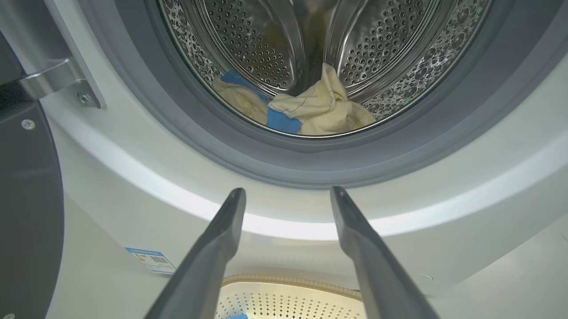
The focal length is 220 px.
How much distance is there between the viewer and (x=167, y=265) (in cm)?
39.0

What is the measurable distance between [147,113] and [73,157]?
99mm

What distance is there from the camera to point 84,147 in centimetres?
20.5

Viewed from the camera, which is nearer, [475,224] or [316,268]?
[475,224]

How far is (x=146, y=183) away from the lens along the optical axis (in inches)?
9.35

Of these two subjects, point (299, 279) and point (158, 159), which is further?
point (299, 279)

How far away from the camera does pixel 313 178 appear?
0.23 m

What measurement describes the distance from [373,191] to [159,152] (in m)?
0.22

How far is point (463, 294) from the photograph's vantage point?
1.519ft

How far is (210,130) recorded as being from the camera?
22.2 centimetres

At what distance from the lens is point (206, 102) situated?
0.25 meters

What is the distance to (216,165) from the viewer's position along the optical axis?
23.4 centimetres

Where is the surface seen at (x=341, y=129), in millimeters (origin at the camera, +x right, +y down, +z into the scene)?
(87, -61, 331)

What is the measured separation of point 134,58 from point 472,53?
0.29 meters

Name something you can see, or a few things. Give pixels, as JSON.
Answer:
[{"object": "drum", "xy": [248, 53]}]

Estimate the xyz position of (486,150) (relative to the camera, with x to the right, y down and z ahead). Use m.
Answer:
(0.161, -0.014, 0.167)

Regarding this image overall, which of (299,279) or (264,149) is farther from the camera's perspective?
(299,279)

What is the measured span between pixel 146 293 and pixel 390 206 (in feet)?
1.57
